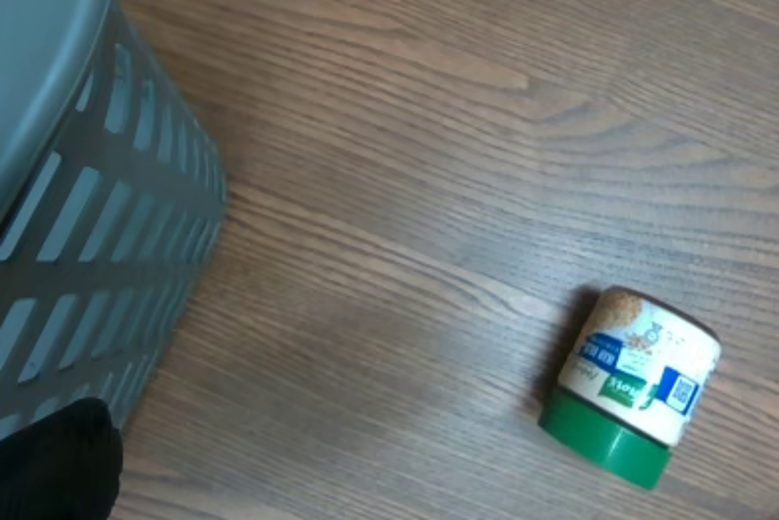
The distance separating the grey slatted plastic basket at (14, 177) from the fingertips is 0.08 metres.
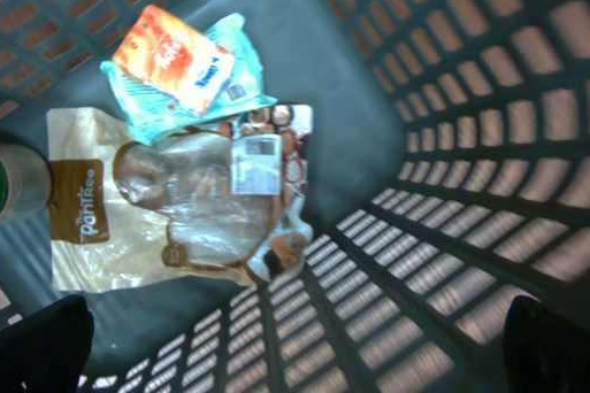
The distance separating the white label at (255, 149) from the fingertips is 0.23 metres.
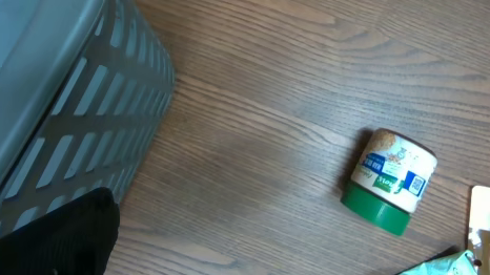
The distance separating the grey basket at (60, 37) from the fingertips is 0.08 metres.
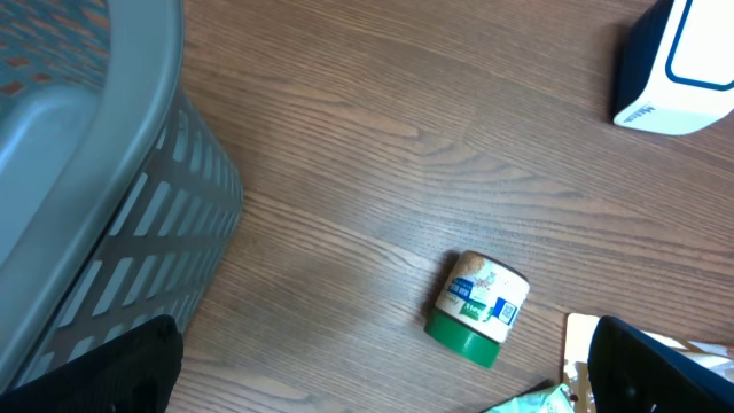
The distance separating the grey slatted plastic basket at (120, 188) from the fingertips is 0.08 metres.
